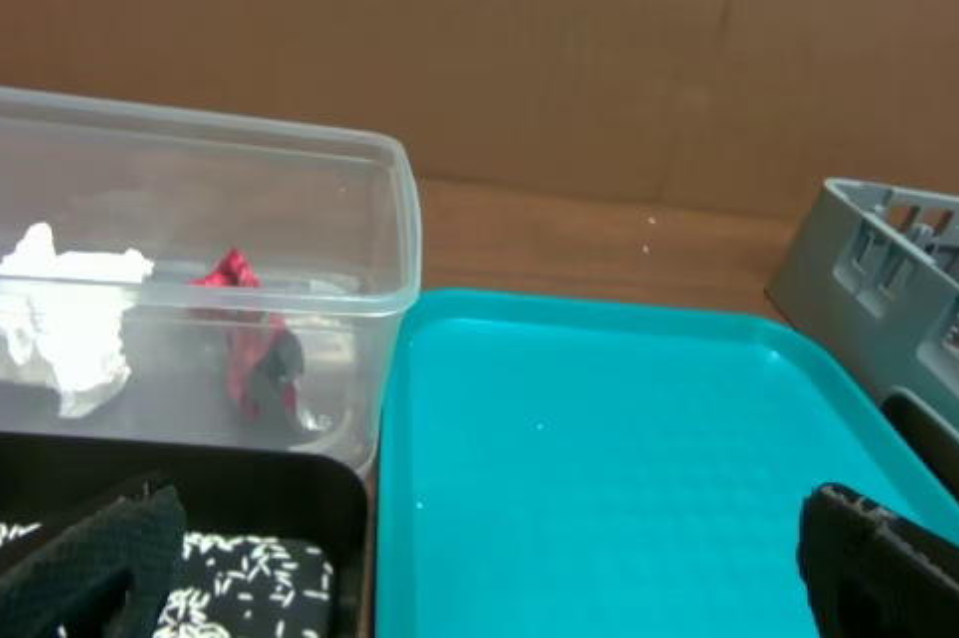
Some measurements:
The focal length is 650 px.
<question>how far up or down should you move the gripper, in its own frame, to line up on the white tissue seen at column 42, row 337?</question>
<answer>5.0cm down</answer>
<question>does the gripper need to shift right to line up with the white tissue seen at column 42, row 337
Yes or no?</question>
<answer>no</answer>
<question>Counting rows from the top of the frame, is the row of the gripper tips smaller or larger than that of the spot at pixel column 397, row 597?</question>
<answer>smaller</answer>
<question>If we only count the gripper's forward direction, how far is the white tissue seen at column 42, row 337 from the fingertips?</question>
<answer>about 13.2cm</answer>
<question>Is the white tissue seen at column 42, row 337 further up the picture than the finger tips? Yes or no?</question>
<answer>yes</answer>
